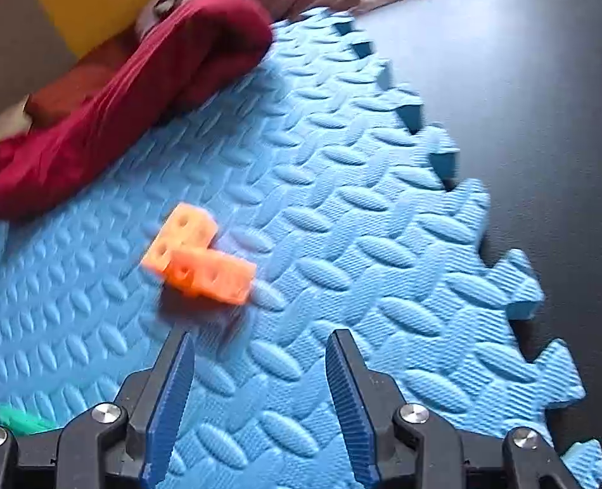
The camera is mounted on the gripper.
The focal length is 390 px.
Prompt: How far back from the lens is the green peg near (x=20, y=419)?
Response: 14.7 cm

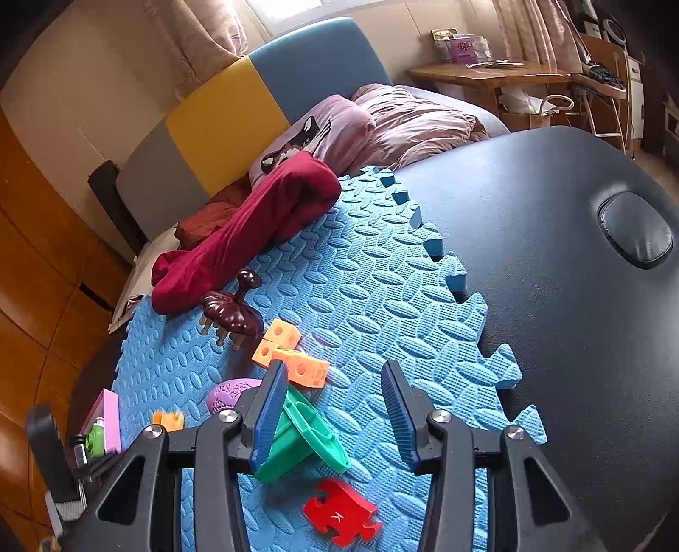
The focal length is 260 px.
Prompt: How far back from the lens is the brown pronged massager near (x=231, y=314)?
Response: 20.3 cm

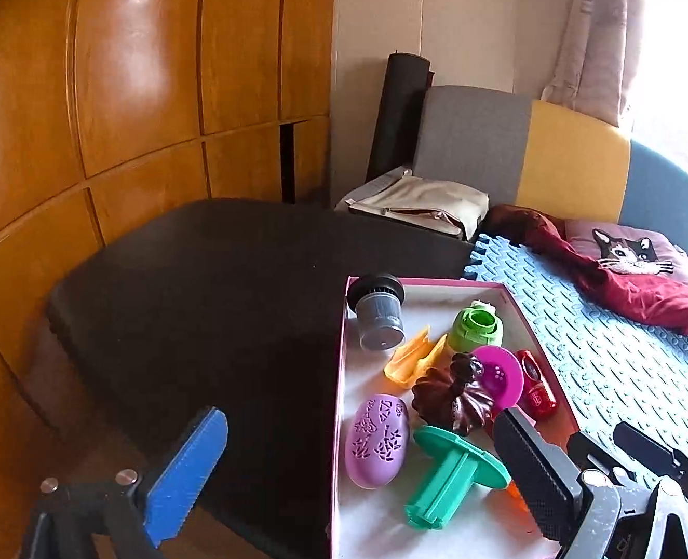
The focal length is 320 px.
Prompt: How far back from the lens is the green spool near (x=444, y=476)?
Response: 15.6 cm

